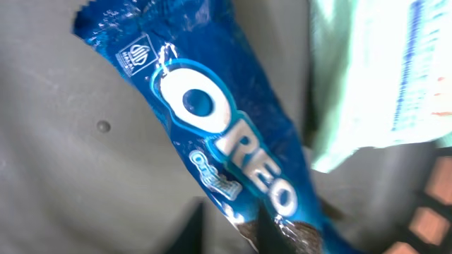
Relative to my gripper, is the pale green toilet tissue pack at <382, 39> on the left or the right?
Right, judging by the image.
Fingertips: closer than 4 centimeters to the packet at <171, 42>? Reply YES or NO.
NO.
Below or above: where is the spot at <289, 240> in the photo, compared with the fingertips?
In the photo, the spot at <289, 240> is below the fingertips.
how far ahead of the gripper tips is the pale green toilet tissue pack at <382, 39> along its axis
Around 1.7 centimeters forward.
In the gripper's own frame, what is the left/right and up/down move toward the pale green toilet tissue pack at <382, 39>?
Go 5.7 centimeters right and 6.5 centimeters up.
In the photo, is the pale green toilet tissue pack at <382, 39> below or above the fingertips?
In the photo, the pale green toilet tissue pack at <382, 39> is above the fingertips.
